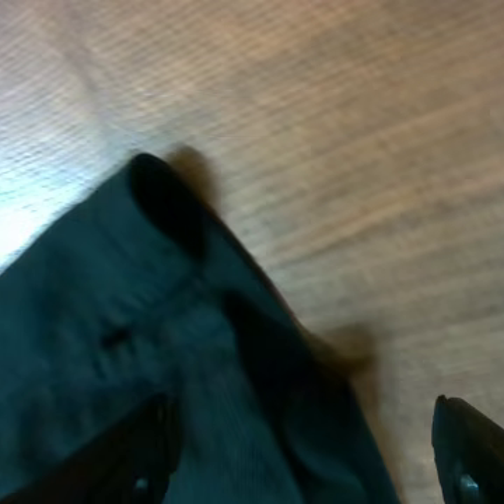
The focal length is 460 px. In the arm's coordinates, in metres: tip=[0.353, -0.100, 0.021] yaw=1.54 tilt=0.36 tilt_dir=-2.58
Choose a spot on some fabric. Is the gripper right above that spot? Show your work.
Fabric: at (132, 315)
Going straight down, the gripper lands at: (330, 361)
Offset right in the picture ≈ -0.060 m
Offset up in the picture ≈ 0.009 m
Picture right, in the arm's axes = (cos(yaw), sin(yaw)) = (cos(1.54), sin(1.54)) = (0.031, 1.000)
Picture up, in the arm's axes = (-sin(yaw), cos(yaw)) = (-1.000, 0.031)
Move = offset right * picture right + offset up * picture up = -0.060 * (0.031, 1.000) + 0.009 * (-1.000, 0.031) = (-0.011, -0.060) m
New position = tip + move = (0.353, -0.100) + (-0.011, -0.060) = (0.342, -0.160) m
Length of the move = sqrt((-0.011)^2 + (-0.060)^2) = 0.061 m
Lined up (within 0.02 m)? 0.061 >= 0.02, so no
